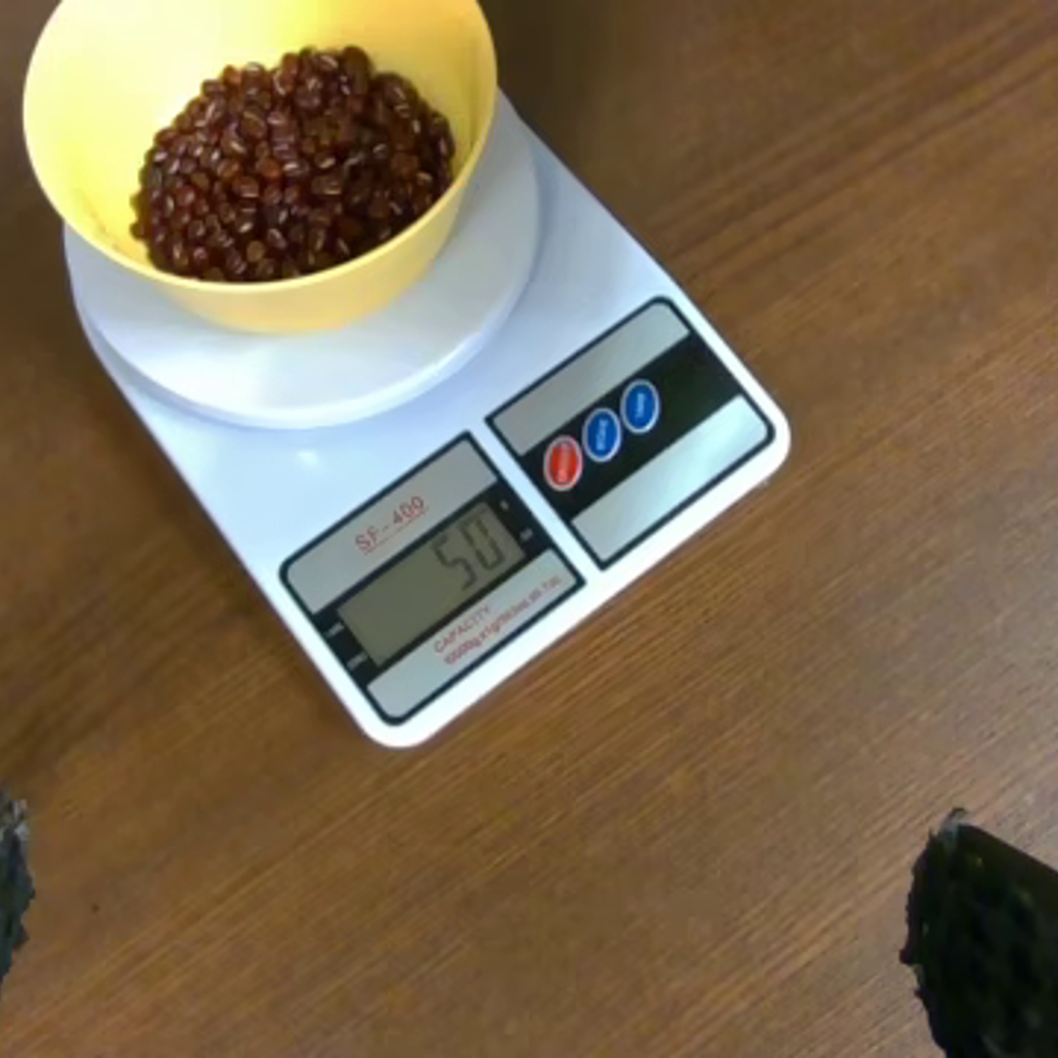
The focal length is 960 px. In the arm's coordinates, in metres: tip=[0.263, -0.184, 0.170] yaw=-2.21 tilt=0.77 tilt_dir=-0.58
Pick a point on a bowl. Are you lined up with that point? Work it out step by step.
Bowl: pixel (86, 216)
Spot straight below the gripper: (512, 853)
Error right in the image ≈ -0.113 m
Error up in the image ≈ 0.162 m
Image right, in the arm's axes = (cos(yaw), sin(yaw)) = (cos(-2.21), sin(-2.21)) = (-0.597, -0.803)
Image up, in the arm's axes = (-sin(yaw), cos(yaw)) = (0.803, -0.597)
Move = error right * image right + error up * image up = -0.113 * (-0.597, -0.803) + 0.162 * (0.803, -0.597) = (0.198, -0.006) m
New position = tip + move = (0.263, -0.184) + (0.198, -0.006) = (0.461, -0.190) m
Distance to move = sqrt(0.198^2 + (-0.006)^2) = 0.198 m
Lined up (within 0.02 m)? 0.198 >= 0.02, so no
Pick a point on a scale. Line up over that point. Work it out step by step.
Scale: pixel (674, 442)
Spot straight below the gripper: (512, 853)
Error right in the image ≈ 0.048 m
Error up in the image ≈ 0.115 m
Image right, in the arm's axes = (cos(yaw), sin(yaw)) = (cos(-2.21), sin(-2.21)) = (-0.597, -0.803)
Image up, in the arm's axes = (-sin(yaw), cos(yaw)) = (0.803, -0.597)
Move = error right * image right + error up * image up = 0.048 * (-0.597, -0.803) + 0.115 * (0.803, -0.597) = (0.064, -0.107) m
New position = tip + move = (0.263, -0.184) + (0.064, -0.107) = (0.327, -0.291) m
Distance to move = sqrt(0.064^2 + (-0.107)^2) = 0.125 m
Lined up before moving (within 0.02 m)? 0.125 >= 0.02, so no
